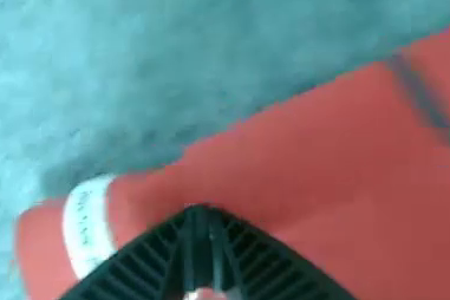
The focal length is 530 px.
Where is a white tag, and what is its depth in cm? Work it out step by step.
Location: (84, 222)
Endpoints: (61, 227), (108, 226)
Size in the image = sqrt((108 - 61)^2 + (227 - 226)^2) = 47 px
Physical size: about 1.1 cm
Depth = focal length * physical size / size in the image = 530 * 1.1 / 47 = 12.4 cm
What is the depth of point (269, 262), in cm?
10.9
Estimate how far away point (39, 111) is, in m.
0.141
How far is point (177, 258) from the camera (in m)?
0.113
